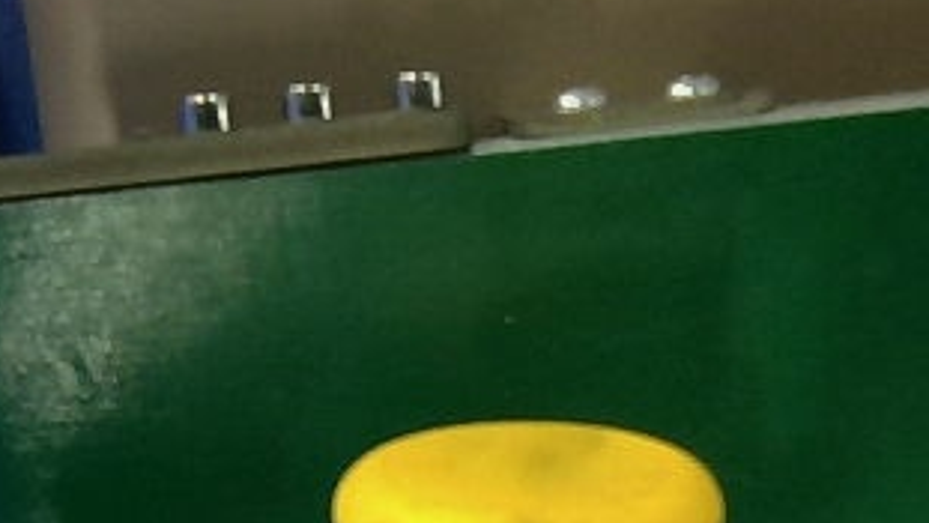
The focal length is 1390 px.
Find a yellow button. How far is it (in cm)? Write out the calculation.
Location: (512, 518)
Edges: (333, 520), (724, 520)
Apparent size = 724 - 333 = 391 px
Actual size ~ 4.3 cm
Depth = focal length * actual size / apparent size = 1390 * 4.3 / 391 = 15.3 cm
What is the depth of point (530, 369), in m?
0.187
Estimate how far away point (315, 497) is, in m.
0.191
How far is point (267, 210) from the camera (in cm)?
18.4
